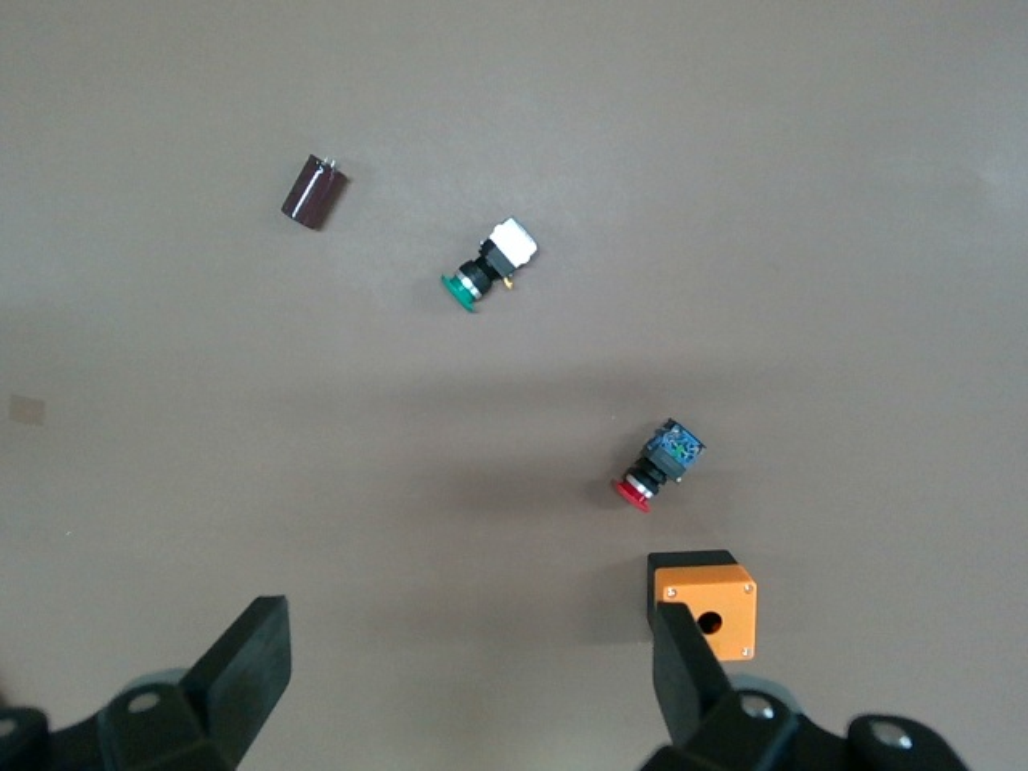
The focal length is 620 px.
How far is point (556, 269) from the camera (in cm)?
52.3
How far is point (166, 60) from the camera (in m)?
0.49
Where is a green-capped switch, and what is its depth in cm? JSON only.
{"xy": [487, 267], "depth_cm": 49.9}
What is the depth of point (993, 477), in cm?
56.2
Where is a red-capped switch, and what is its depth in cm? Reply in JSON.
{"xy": [656, 466], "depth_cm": 53.5}
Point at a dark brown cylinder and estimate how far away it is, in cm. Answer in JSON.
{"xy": [315, 193], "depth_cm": 48.7}
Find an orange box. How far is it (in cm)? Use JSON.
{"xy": [705, 604], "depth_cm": 51.3}
